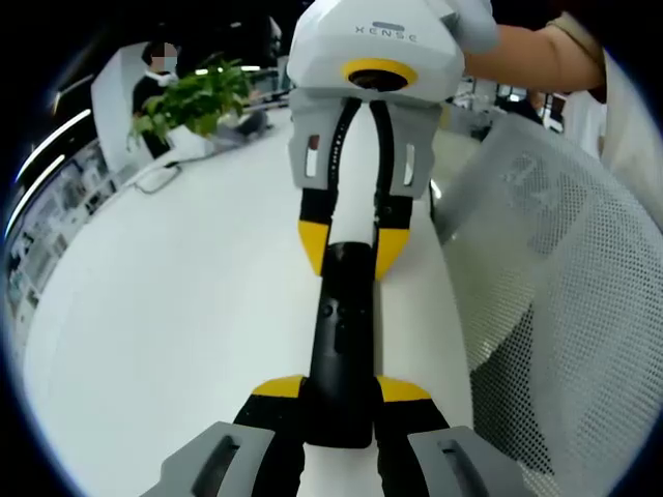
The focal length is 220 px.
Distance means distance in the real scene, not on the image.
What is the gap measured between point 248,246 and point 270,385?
0.558 ft

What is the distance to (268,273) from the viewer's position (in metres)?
0.195

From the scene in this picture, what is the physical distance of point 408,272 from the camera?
0.609 ft

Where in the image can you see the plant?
(197, 98)

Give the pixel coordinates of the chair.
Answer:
(559, 300)

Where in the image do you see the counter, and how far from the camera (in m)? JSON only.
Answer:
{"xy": [186, 311], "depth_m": 0.167}

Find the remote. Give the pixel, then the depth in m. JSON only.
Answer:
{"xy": [345, 342], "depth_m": 0.123}

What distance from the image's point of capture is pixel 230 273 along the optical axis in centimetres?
19.6

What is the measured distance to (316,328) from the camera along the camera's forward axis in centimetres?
13.7

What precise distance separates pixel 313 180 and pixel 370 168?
245mm

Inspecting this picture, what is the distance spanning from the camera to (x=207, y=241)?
231 mm

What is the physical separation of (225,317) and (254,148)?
0.482m

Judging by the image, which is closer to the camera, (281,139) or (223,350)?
(223,350)

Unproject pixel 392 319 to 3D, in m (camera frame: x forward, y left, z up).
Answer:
(0.158, -0.037, -0.040)

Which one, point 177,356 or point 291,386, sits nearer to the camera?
point 291,386

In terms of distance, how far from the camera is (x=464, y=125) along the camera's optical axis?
264.7 centimetres

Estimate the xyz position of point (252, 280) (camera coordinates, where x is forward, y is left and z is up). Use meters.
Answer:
(0.190, 0.083, -0.013)

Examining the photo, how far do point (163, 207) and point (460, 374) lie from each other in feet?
1.683

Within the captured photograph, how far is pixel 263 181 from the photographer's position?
326 millimetres

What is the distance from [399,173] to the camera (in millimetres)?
128

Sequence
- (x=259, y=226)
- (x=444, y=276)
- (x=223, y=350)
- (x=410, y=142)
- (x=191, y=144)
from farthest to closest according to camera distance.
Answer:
(x=191, y=144) → (x=259, y=226) → (x=444, y=276) → (x=223, y=350) → (x=410, y=142)
